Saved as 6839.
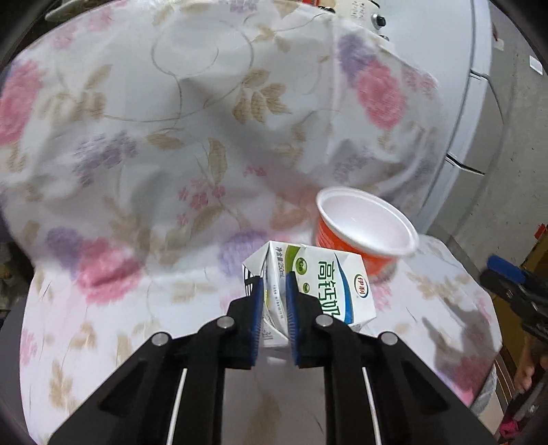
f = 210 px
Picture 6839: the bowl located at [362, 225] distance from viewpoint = 31.0 centimetres
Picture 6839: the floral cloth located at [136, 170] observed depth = 16.2 centimetres
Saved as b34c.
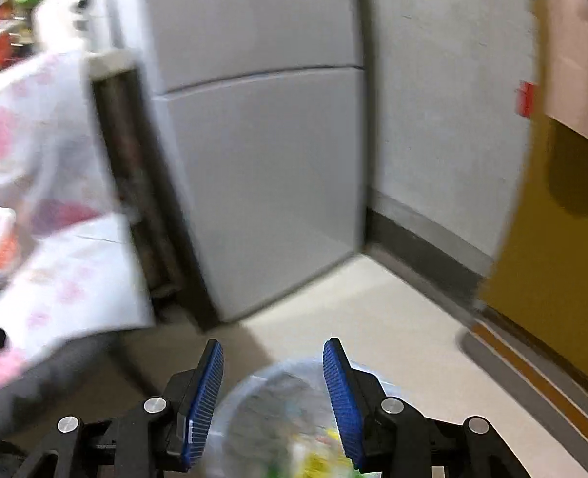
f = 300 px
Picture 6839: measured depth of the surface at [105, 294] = 19.3 centimetres
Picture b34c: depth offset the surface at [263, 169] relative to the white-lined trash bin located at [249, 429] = 28.5 centimetres
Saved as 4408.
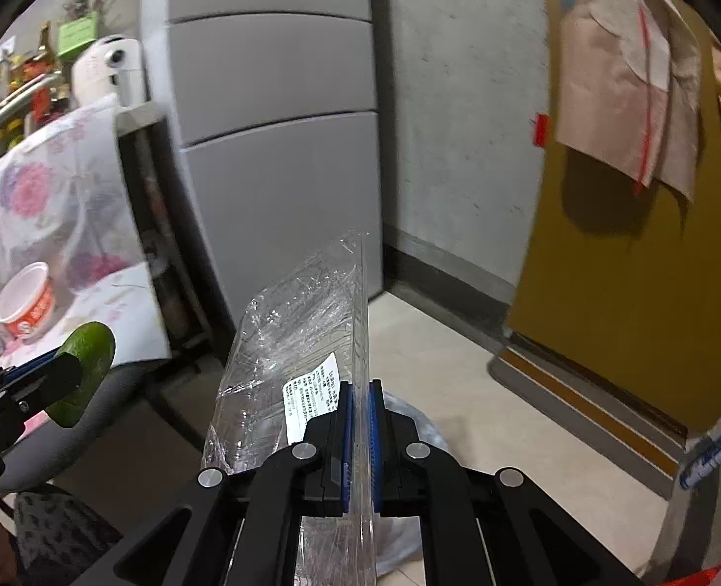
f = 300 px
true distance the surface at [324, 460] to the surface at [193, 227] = 65.4 centimetres
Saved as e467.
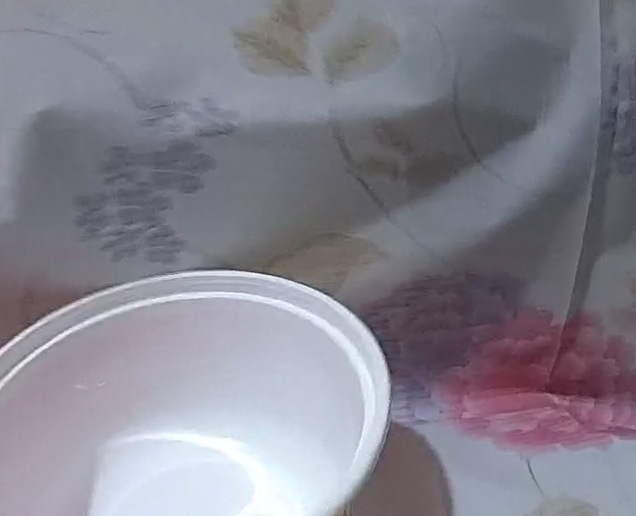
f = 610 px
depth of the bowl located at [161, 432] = 22.2 centimetres
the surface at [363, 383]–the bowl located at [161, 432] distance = 9.3 centimetres
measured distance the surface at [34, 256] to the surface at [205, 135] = 8.1 centimetres
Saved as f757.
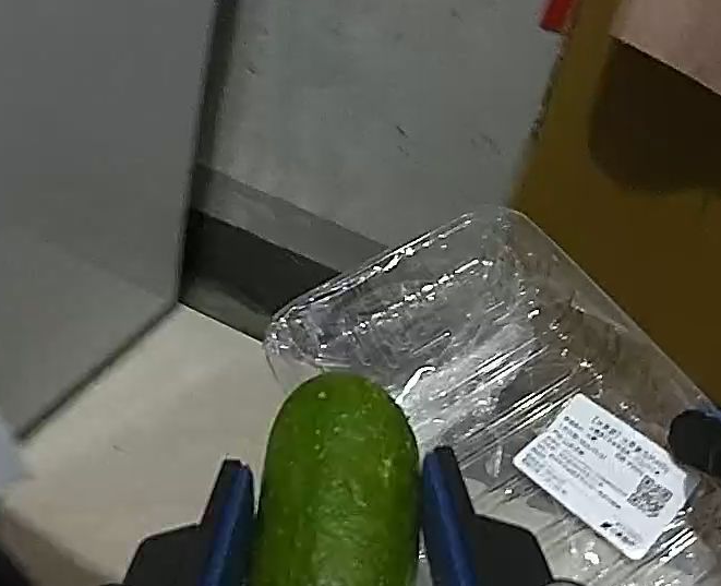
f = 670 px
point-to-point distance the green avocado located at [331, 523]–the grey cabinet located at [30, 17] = 57.8 centimetres
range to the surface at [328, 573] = 10.0 centimetres
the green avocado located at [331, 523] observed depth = 10.6 centimetres
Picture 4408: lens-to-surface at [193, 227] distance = 58.6 centimetres
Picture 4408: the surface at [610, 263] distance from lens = 46.6 centimetres
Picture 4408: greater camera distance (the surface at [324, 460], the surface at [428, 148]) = The surface at [428, 148]
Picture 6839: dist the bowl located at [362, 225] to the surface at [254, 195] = 17.7 centimetres
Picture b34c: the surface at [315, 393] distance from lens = 41.2 centimetres
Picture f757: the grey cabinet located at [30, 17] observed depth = 51.5 centimetres
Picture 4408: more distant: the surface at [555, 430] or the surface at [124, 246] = The surface at [555, 430]
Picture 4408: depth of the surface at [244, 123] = 50.0 centimetres
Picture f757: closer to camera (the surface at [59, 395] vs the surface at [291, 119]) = The surface at [59, 395]
